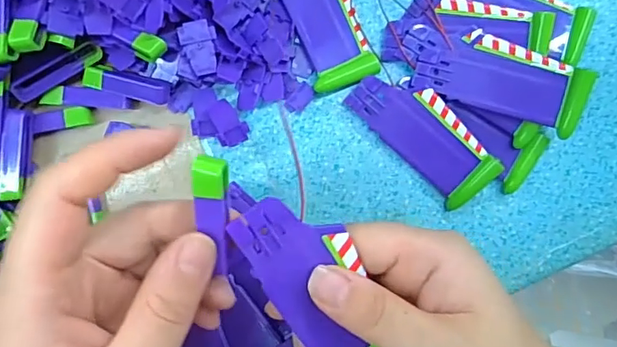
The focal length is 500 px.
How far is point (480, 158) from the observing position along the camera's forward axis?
0.896 ft

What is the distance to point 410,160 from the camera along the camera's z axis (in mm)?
284

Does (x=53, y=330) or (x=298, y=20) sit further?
(x=298, y=20)

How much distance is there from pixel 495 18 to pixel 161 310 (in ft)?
0.723

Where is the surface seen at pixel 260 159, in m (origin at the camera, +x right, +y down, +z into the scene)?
(-0.027, -0.008, 0.282)

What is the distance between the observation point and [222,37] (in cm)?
25.8

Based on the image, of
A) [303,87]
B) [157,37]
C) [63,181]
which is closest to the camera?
[63,181]

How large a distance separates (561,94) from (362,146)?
109 millimetres

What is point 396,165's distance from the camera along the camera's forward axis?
0.935ft

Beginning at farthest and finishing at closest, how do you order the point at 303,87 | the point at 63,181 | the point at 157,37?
the point at 303,87 > the point at 157,37 > the point at 63,181

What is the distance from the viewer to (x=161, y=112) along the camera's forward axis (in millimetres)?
278

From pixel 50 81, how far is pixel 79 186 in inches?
5.03

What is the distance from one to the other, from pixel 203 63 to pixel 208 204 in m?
0.107

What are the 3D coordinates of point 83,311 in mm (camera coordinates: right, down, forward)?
(-75, 46, 174)

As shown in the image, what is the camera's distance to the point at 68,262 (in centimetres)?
16.6

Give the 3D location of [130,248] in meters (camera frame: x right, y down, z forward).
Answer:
(-0.065, 0.027, 0.187)

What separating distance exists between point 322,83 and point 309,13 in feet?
0.129

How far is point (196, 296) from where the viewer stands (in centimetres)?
17.8

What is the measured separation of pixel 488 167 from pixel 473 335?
0.385ft

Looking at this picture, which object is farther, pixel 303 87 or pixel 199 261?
pixel 303 87

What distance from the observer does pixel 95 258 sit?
0.181 m

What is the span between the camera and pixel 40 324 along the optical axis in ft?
0.515

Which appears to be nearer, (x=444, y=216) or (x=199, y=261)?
(x=199, y=261)
